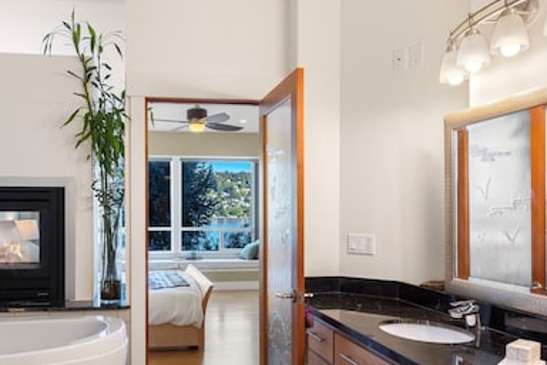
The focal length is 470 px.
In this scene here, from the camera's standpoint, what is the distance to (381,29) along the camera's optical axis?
9.90 ft

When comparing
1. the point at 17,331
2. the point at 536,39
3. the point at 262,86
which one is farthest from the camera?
the point at 262,86

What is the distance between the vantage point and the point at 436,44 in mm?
2798

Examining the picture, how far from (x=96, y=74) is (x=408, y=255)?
8.34 ft

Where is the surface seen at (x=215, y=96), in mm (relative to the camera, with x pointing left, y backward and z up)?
(392, -3108, 570)

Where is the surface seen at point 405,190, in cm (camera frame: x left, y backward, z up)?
(-76, -288, -5)

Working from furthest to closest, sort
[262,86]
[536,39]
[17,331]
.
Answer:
[262,86] → [17,331] → [536,39]

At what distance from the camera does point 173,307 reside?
14.2 feet

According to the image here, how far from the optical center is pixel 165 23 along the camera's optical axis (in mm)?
3044

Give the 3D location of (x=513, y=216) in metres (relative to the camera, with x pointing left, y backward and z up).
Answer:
(-1.01, -2.14, -0.15)

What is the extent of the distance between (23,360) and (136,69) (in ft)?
6.06

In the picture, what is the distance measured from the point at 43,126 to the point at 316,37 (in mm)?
2044

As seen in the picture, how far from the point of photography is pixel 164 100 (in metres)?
3.06

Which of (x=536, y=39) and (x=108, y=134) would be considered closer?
(x=536, y=39)

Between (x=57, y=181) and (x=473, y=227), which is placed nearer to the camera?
(x=473, y=227)

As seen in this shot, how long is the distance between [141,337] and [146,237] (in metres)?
0.65

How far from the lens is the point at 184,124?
6.63 metres

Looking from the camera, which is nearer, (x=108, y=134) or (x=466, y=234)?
(x=466, y=234)

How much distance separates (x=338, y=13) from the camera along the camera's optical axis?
3171mm

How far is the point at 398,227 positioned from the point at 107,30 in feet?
8.78

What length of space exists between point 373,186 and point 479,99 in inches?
30.9

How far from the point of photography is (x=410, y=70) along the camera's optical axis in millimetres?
2878

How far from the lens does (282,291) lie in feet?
8.69
